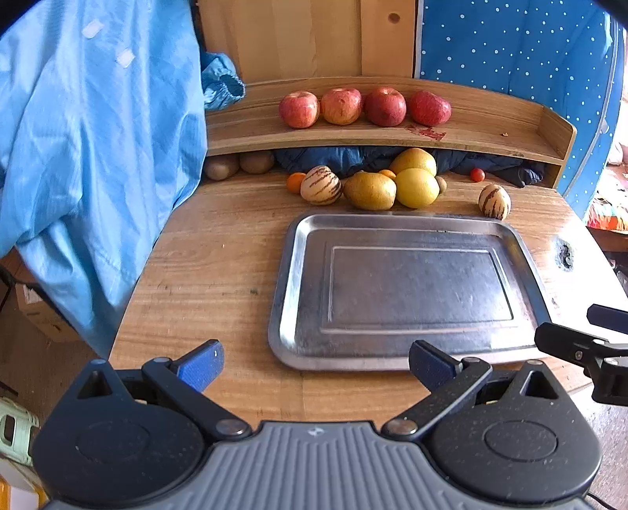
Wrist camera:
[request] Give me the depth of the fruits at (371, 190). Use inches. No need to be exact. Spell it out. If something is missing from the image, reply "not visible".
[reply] Thirteen inches
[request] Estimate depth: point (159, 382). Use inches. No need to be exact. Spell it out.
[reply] Three inches
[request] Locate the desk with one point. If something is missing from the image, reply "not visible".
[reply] (220, 251)
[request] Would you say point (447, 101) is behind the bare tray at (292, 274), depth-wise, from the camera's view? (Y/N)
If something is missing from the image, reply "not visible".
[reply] Y
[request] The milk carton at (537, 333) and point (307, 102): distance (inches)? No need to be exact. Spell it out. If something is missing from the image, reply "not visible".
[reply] not visible
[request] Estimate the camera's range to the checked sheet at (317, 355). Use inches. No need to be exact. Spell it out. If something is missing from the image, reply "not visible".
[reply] not visible
